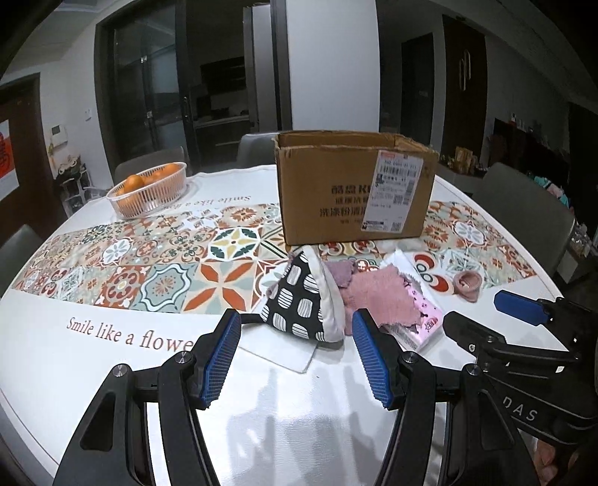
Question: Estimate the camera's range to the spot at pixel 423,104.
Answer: It's about 7.1 feet away.

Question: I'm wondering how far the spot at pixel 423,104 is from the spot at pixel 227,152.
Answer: About 9.4 feet, straight-line.

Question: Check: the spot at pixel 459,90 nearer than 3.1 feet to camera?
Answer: No

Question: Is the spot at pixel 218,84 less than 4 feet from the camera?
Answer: No

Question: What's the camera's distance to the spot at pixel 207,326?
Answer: The camera is 0.8 feet from the spot at pixel 207,326.

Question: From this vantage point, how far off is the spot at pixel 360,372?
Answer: Somewhere near 0.6 feet.

